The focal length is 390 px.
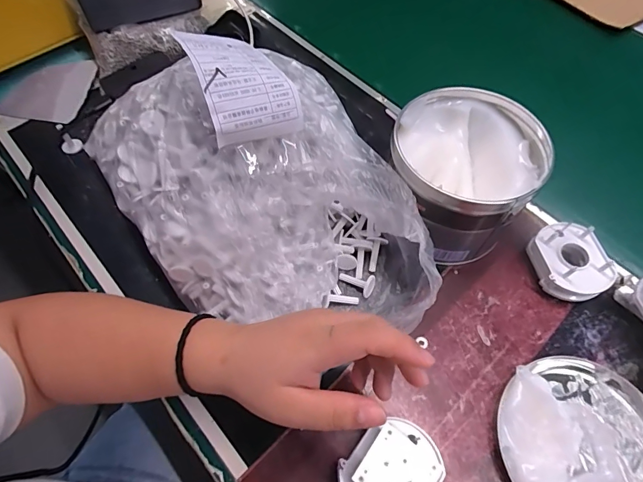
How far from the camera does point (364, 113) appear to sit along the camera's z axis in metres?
0.478

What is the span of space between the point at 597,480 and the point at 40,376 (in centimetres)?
41.4

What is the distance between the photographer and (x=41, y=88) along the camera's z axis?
1.602ft

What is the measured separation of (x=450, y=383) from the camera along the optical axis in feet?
1.061

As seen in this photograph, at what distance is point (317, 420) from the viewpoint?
218 millimetres

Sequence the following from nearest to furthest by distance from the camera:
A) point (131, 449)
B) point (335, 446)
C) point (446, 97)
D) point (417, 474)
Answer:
point (417, 474) < point (335, 446) < point (446, 97) < point (131, 449)

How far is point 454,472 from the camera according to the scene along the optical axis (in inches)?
11.47

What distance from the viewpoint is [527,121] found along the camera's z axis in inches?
13.41

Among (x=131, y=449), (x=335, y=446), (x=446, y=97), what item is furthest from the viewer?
(x=131, y=449)

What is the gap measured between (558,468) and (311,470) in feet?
0.581

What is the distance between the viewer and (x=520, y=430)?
0.292 metres

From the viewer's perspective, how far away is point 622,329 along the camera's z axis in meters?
0.350

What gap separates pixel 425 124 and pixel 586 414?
0.276 metres

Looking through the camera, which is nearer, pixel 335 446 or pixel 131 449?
pixel 335 446

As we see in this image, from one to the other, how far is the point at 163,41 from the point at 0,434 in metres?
0.411

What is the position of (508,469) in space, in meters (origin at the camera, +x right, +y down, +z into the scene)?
(0.134, 0.164, 0.283)

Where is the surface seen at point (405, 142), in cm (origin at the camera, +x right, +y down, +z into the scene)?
(7.4, -8.6, 34.6)

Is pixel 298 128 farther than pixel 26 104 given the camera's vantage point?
No

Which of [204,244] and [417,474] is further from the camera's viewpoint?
[204,244]

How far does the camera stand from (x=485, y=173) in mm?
370

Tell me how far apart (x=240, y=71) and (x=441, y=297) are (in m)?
0.255

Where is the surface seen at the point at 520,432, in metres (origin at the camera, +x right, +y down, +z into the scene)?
(0.147, 0.142, 0.291)

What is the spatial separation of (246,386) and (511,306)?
25.1cm
